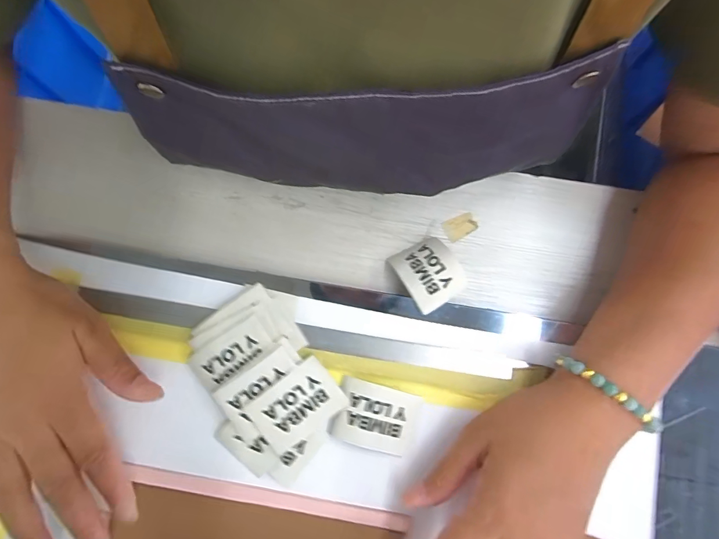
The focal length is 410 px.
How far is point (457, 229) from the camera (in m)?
0.32
